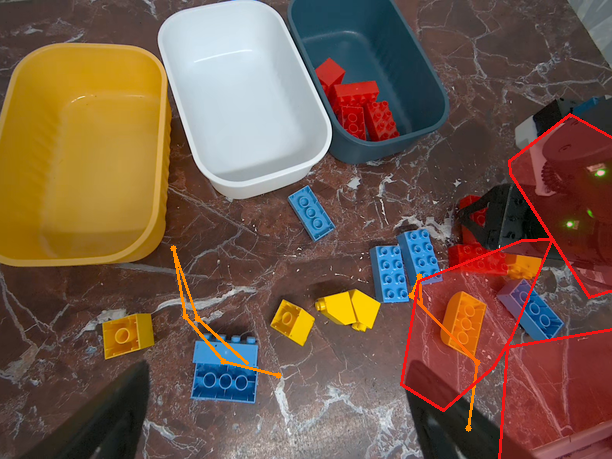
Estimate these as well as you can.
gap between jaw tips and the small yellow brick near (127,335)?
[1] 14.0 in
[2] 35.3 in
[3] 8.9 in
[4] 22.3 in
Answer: 3
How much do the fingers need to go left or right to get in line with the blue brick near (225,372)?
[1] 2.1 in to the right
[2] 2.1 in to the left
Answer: 2
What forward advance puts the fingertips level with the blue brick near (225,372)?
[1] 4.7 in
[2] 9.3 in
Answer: 1
